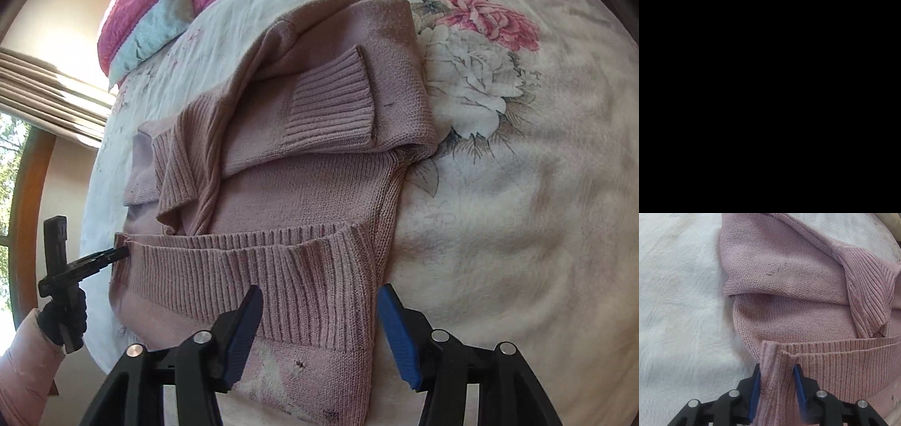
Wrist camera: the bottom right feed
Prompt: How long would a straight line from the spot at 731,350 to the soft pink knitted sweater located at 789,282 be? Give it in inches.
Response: 3.8 inches

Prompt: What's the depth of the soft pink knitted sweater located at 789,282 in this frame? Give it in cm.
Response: 15.2 centimetres

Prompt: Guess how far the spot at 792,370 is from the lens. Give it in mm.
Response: 111 millimetres

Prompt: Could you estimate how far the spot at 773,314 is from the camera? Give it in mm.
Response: 149 millimetres

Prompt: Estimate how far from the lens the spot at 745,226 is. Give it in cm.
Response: 16.0 centimetres

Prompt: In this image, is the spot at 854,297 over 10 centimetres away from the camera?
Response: yes

